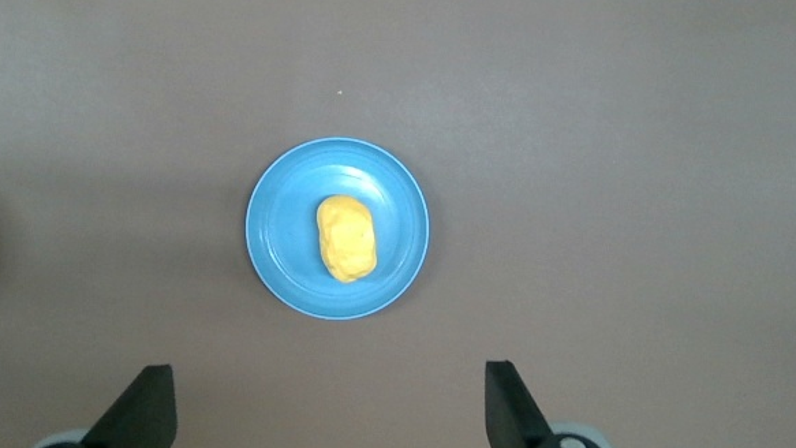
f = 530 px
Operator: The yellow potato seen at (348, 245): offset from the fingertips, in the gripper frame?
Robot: Left by 0.2 centimeters, down by 5.1 centimeters and forward by 37.4 centimeters.
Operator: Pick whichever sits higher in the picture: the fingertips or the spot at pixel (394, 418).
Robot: The fingertips.
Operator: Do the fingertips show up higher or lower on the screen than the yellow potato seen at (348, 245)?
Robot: Lower.
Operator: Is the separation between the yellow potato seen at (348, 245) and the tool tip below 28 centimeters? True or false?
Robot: False.
